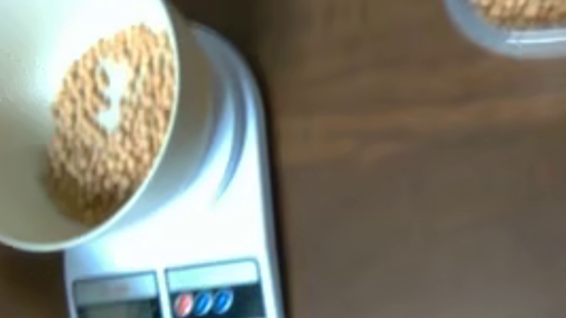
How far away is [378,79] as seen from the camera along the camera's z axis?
1.382 ft

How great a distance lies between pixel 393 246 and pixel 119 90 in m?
0.20

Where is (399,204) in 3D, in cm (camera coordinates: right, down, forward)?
(7.0, 2.7, 40.3)

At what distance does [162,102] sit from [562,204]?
242 millimetres

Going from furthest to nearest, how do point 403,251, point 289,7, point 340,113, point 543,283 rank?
point 289,7
point 340,113
point 403,251
point 543,283

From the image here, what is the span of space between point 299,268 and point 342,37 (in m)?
0.15

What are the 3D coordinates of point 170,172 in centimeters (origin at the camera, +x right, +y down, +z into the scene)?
(-5.6, 0.8, 36.7)

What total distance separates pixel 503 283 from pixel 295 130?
0.16 metres

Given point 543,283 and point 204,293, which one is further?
point 204,293

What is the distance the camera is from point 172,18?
0.37 meters

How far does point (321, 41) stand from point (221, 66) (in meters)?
0.07

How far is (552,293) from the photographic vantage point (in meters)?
0.36

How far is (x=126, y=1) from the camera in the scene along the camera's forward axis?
1.418 feet

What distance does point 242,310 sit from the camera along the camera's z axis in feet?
1.38

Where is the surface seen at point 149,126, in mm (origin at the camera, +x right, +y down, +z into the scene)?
(-78, -19, 432)

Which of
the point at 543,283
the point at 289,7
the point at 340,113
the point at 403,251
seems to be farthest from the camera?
the point at 289,7

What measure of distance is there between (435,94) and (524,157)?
65mm

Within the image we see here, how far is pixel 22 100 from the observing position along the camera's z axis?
0.46 metres

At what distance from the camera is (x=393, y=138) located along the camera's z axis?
0.41 m

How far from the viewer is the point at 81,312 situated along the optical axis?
47.0 cm

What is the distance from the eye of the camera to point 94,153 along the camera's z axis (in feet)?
1.47

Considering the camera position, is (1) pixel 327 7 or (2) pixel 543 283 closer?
(2) pixel 543 283
